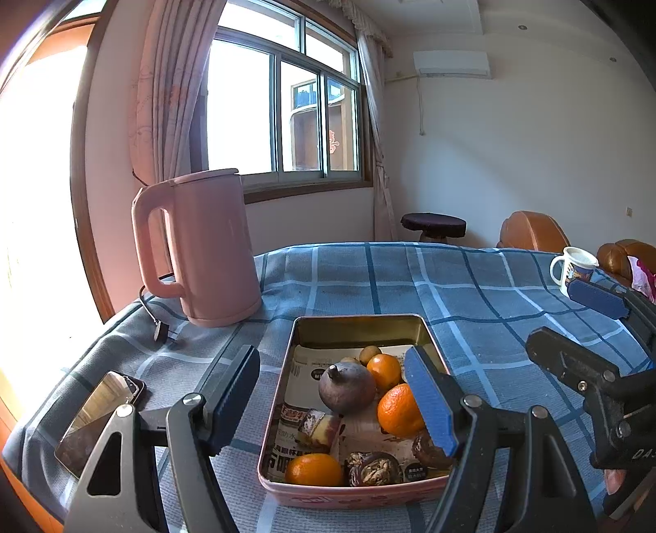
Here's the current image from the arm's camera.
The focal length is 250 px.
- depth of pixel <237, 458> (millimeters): 161
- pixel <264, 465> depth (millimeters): 133
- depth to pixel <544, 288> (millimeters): 417
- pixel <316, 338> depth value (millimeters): 301
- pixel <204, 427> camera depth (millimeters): 66
